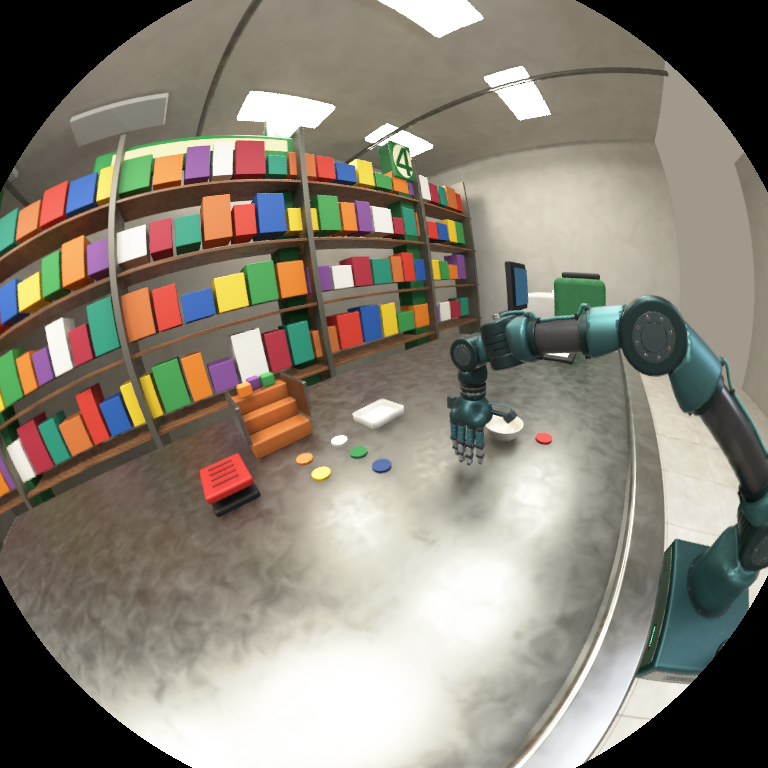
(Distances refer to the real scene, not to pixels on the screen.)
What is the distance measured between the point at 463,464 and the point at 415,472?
126 mm

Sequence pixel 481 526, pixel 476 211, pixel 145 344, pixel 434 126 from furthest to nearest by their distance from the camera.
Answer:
pixel 476 211 → pixel 434 126 → pixel 145 344 → pixel 481 526

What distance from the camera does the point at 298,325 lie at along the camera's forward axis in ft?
7.630

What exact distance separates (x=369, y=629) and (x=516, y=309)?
5.474 ft

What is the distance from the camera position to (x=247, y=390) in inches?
31.65

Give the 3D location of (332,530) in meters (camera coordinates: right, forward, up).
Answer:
(-0.107, 0.473, -0.306)

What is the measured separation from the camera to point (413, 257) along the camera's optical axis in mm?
3210

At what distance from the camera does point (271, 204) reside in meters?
1.836

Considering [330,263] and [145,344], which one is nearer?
[145,344]

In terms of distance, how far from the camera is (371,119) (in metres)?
2.248

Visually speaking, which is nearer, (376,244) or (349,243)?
(349,243)

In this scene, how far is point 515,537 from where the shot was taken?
1.263 feet

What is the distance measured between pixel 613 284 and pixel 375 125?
441.6 cm

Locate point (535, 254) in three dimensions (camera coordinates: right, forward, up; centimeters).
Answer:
(269.1, 364.7, 230.1)

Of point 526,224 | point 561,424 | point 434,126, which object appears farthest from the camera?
point 526,224

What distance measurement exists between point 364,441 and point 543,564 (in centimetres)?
60.3

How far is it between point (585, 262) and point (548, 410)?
13.556 feet

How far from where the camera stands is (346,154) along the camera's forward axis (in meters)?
3.207

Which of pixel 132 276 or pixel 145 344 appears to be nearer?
pixel 132 276

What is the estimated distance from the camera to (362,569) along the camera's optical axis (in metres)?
0.379

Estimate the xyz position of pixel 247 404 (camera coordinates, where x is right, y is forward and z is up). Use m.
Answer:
(-0.479, 0.820, -0.072)

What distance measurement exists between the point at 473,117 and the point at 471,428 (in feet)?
14.397

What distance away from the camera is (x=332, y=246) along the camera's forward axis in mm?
2614
